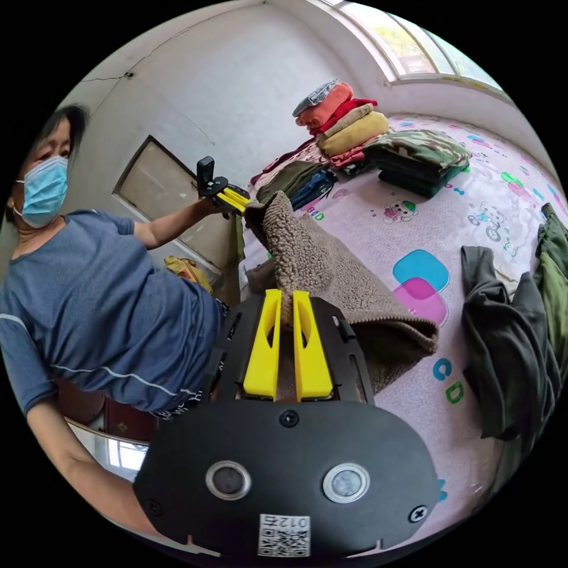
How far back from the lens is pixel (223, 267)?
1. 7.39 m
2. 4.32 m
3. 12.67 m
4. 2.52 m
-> 4
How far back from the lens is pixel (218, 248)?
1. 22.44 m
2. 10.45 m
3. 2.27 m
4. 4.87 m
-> 3
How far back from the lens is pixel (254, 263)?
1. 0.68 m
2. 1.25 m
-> 1
